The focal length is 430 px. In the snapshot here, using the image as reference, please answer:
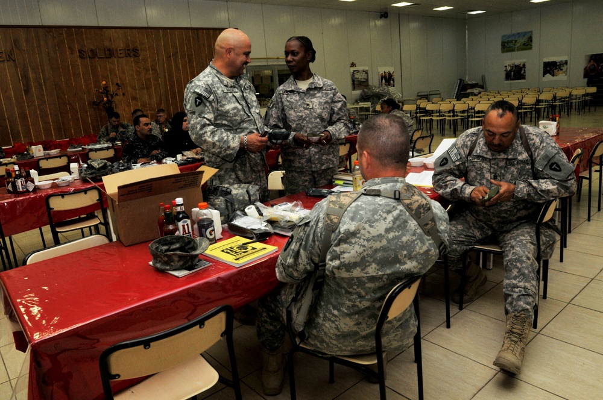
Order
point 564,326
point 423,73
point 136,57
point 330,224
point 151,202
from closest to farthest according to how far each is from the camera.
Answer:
point 330,224 < point 151,202 < point 564,326 < point 136,57 < point 423,73

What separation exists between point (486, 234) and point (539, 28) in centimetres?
1756

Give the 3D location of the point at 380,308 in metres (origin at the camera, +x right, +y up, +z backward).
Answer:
(0.30, -0.41, -1.63)

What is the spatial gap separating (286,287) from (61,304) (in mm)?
883

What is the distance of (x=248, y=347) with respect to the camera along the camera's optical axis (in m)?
2.61

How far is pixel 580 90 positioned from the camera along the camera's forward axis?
13578mm

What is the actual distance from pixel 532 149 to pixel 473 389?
150 cm

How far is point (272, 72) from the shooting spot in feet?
38.6

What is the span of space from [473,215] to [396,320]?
1.45 meters

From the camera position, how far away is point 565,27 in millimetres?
16172

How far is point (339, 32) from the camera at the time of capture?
1349 centimetres

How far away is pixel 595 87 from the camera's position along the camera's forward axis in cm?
1444

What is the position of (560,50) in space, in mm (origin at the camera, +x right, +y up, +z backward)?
(9987, 5778, -16453)

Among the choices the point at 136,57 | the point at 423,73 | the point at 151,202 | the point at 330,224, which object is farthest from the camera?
the point at 423,73

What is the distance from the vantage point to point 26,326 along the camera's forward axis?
1.46 m

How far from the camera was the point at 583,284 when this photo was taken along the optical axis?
9.97 ft

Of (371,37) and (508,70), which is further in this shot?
(508,70)

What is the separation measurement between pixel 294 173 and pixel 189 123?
0.98 meters

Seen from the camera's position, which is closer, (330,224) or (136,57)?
(330,224)

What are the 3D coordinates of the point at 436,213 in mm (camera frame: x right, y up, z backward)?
(513, -52, -1623)

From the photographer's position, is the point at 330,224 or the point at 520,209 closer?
the point at 330,224

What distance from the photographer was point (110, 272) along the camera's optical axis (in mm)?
1860

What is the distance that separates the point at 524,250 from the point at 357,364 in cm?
138
